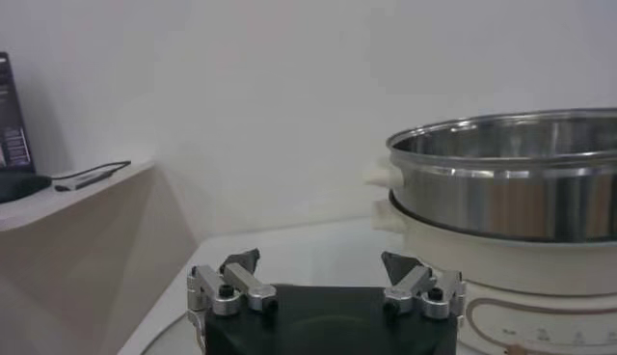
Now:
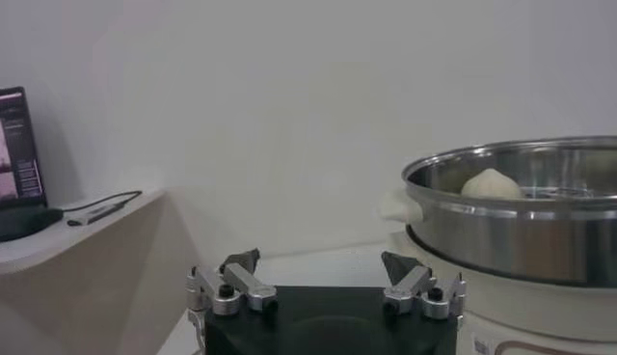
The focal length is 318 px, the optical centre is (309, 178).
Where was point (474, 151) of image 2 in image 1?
[459, 124]
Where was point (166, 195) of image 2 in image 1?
[156, 166]
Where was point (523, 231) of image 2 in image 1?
[498, 190]
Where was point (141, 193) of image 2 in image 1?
[130, 163]
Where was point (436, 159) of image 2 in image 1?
[421, 131]
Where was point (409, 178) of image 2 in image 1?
[393, 146]
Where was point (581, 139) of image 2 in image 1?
[564, 112]
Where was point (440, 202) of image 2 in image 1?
[421, 166]
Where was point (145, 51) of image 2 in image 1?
[133, 18]
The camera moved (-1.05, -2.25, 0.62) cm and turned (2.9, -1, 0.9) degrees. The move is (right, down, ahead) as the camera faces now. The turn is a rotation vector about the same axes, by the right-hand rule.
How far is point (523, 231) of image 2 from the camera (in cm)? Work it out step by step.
Same point in image 1: (498, 190)
Lens distortion: small
Without the rotation = (498, 190) rotated by (-2.9, 1, -0.9) degrees = (506, 203)
Shift in y = 203 - 231 = -28 px
Pixels from centre = 203 - 178 = 25 px
Depth = (focal length * move down - pixels from centre * move ahead) / shift = (318 * (-2.25) - 25 * 0.62) / (-28) = (-715.5 - 15.5) / (-28) = -731 / (-28) = 26.1 cm
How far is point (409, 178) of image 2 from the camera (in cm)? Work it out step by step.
Same point in image 1: (393, 146)
Lens distortion: small
Without the rotation = (393, 146) rotated by (-2.9, 1, -0.9) degrees = (398, 161)
Shift in y = 161 - 178 = -17 px
Pixels from centre = 161 - 178 = -17 px
Depth = (focal length * move down - pixels from centre * move ahead) / shift = (318 * (-2.25) - (-17) * 0.62) / (-17) = (-715.5 - (-10.54)) / (-17) = -704.96 / (-17) = 41.5 cm
